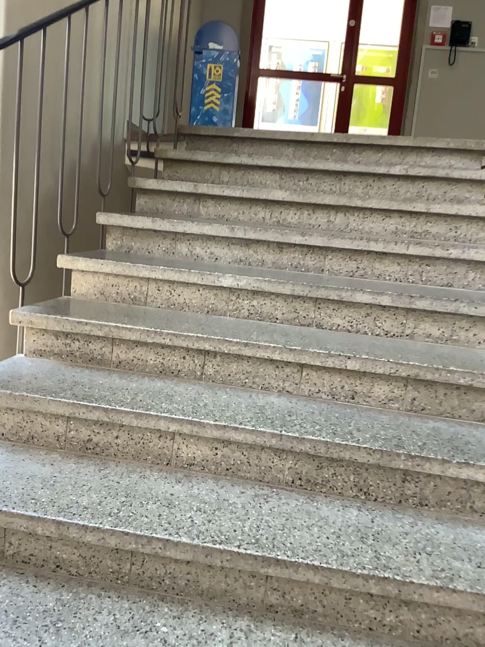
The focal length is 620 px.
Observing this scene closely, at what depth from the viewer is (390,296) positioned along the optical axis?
2112 mm

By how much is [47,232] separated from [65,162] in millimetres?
342

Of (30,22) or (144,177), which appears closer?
(30,22)

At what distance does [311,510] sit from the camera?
1.54 meters

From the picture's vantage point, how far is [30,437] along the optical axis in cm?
176

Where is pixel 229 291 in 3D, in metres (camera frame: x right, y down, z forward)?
(-0.05, -0.12, 2.24)

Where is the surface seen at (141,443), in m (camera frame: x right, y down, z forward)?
(-0.28, 0.33, 1.71)

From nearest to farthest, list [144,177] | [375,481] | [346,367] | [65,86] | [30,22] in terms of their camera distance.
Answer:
1. [375,481]
2. [346,367]
3. [30,22]
4. [65,86]
5. [144,177]

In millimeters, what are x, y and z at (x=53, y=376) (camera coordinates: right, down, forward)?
(-568, 158, 1870)

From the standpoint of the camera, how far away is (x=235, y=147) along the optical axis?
318 centimetres

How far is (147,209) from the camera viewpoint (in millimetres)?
2785

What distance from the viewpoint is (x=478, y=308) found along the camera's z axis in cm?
202

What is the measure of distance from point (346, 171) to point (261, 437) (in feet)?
5.87

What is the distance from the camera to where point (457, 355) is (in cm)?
190

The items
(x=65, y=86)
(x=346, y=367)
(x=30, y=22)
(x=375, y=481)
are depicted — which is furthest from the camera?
(x=65, y=86)

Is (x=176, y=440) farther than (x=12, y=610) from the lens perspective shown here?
Yes

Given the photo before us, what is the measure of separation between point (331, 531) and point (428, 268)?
3.94ft

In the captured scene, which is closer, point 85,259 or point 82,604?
point 82,604

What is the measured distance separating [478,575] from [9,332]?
5.01 feet

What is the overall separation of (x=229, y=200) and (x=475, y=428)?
151cm

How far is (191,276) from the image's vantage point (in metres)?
2.27

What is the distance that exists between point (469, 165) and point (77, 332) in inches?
81.2

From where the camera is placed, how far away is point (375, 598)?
4.39 feet
